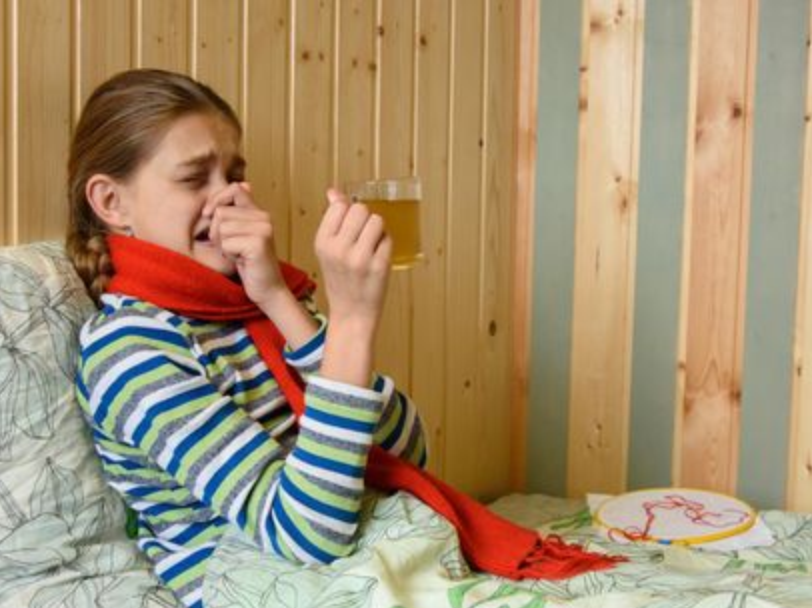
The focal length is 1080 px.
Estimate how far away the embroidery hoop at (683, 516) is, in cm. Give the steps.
Endpoints: (592, 516), (757, 516)
Actual size ≈ 27.4 cm
Size in pixels = 757 - 592 = 165 px
Distance = focal length · actual size / size in pixels = 1080 · 27.4 / 165 = 179.3 cm
